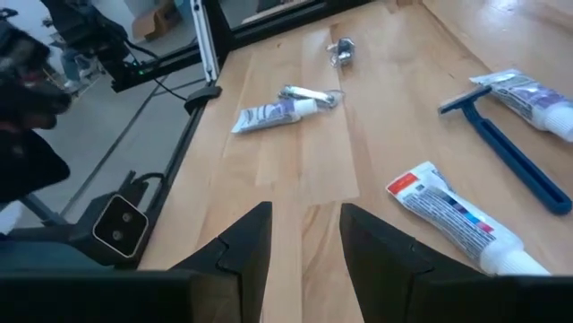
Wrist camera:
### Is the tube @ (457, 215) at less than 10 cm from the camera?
no

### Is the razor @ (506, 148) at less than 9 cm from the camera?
no

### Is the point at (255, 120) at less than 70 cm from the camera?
yes

